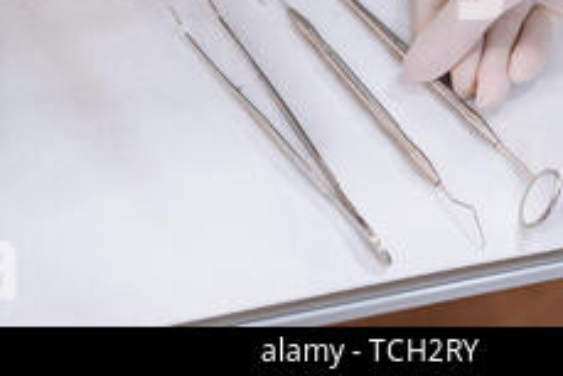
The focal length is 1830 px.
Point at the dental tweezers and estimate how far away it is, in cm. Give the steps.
Pixel: (281, 141)
Endpoints: (173, 8), (389, 264)
Span in the image = sqrt((389 - 173)^2 + (264 - 8)^2) = 335 px
True span: about 14.5 cm
Distance = focal length * true span / span in the image = 1830 * 14.5 / 335 = 79.2 cm
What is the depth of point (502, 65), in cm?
83.5
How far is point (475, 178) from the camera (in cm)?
80.1
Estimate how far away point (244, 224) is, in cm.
78.2
